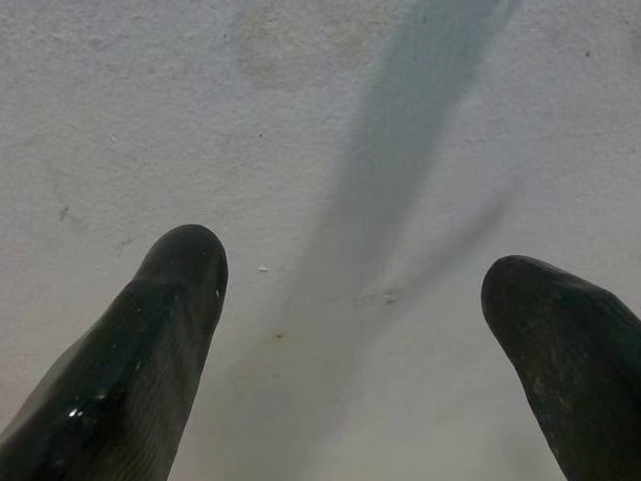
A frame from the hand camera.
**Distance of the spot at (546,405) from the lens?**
~79mm

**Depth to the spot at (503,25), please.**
~179mm

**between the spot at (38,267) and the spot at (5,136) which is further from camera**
the spot at (38,267)

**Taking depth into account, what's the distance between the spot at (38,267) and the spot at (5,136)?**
~73mm

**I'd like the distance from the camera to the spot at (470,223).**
~242mm

